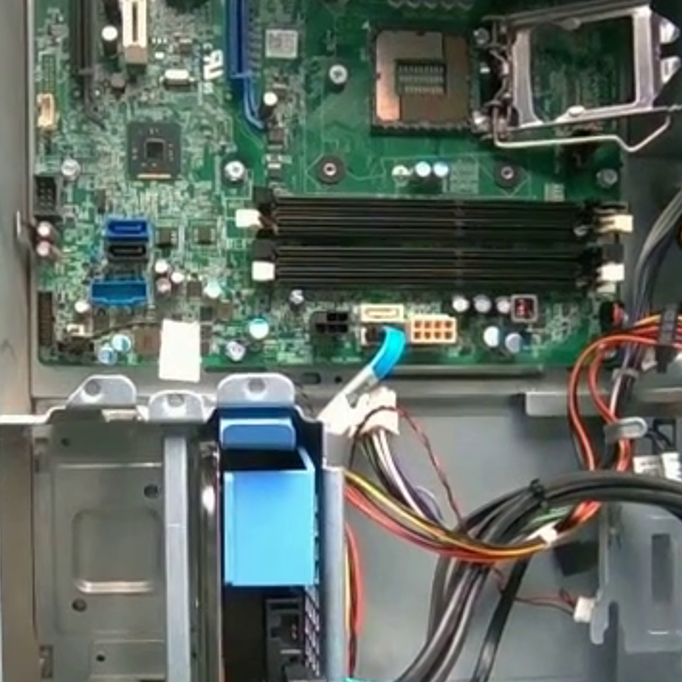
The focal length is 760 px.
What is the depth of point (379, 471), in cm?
31.1
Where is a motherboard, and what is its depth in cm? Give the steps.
Position in the image: (279, 175)
Edges: (33, 167), (617, 167)
Size in the image = 617 - 33 = 584 px
Real size ≈ 24.4 cm
Depth = focal length · real size / size in the image = 760 · 24.4 / 584 = 31.8 cm
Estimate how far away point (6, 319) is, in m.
0.266
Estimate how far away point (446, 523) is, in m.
0.337
